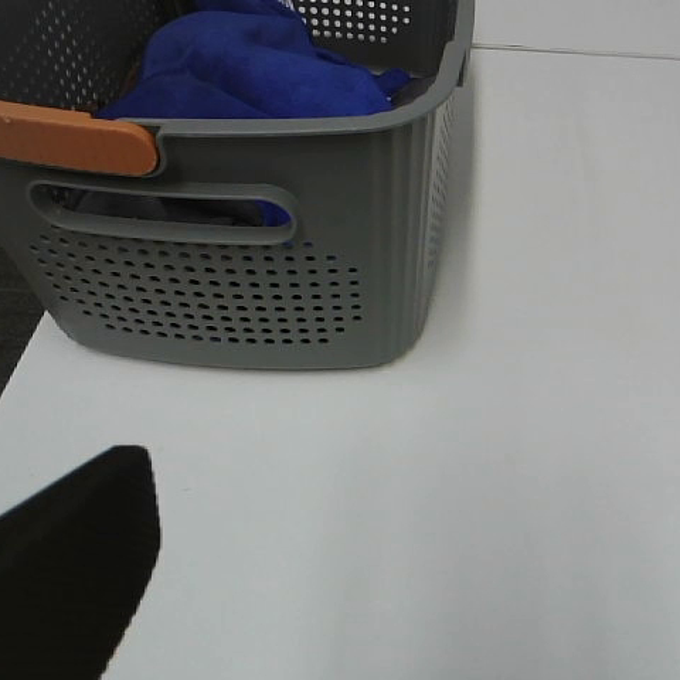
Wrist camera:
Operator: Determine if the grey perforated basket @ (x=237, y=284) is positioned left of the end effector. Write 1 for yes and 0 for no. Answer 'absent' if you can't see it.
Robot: 1
